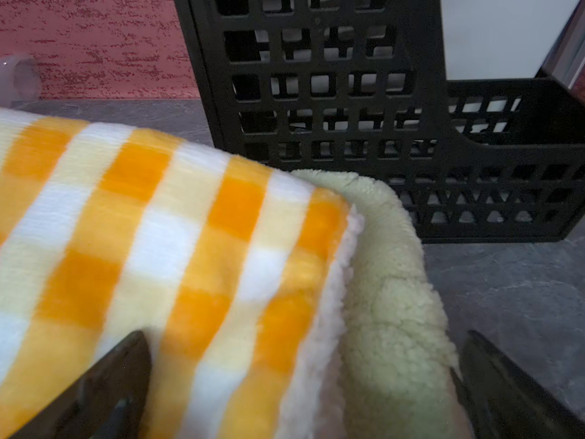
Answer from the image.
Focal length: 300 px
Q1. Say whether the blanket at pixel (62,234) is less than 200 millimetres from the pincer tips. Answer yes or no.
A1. yes

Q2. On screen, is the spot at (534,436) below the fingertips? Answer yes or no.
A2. yes

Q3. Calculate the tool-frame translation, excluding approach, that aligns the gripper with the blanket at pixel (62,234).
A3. 78 millimetres to the left and 30 millimetres up

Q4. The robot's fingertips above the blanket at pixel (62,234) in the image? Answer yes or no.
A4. no

